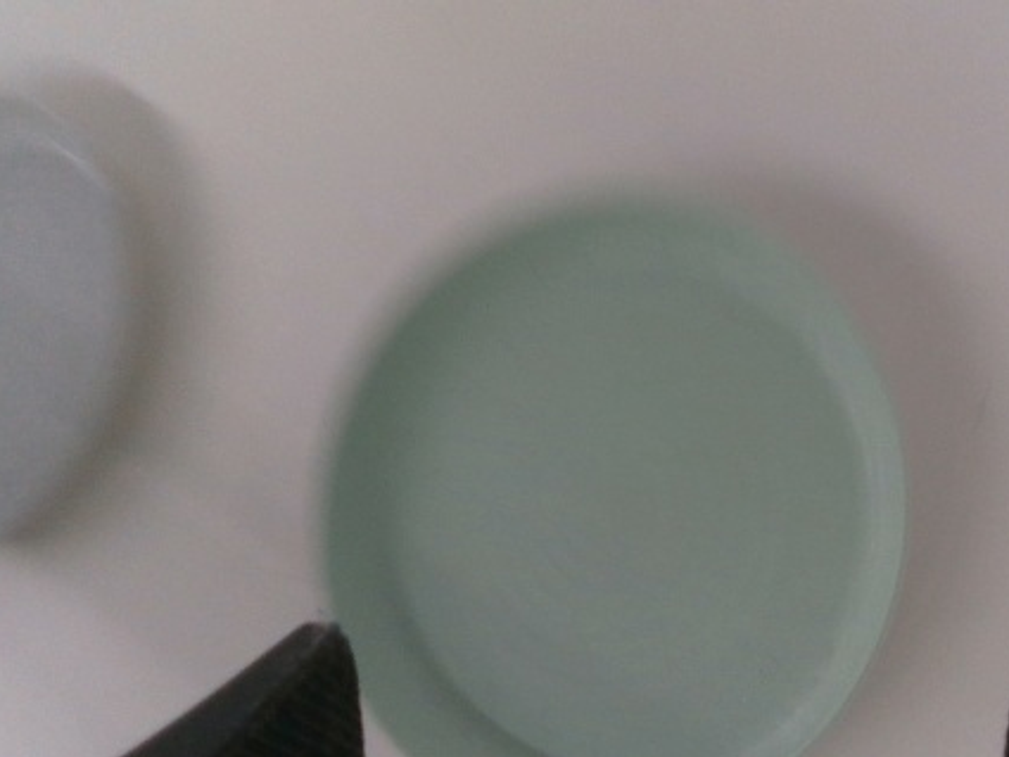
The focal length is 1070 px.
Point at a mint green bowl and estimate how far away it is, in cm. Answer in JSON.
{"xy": [623, 513], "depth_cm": 35.3}
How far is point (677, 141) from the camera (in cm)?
38.1
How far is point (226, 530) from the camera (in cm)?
40.8
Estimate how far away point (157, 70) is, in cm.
47.4
